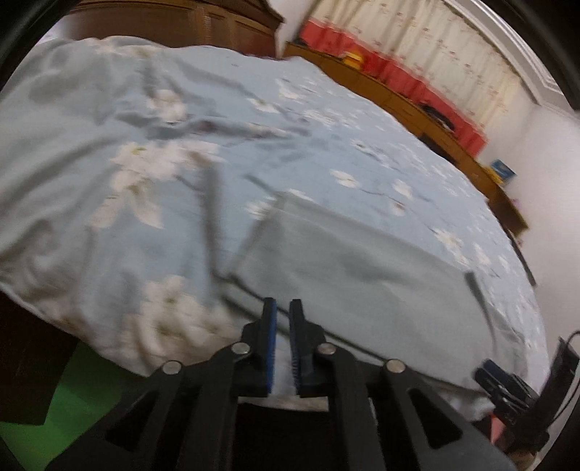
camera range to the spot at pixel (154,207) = 6.7 in
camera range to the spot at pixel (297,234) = 7.4 in
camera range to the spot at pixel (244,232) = 7.1 in
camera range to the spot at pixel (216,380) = 2.4 in
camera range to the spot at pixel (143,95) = 7.6 in
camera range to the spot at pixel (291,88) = 23.1 in
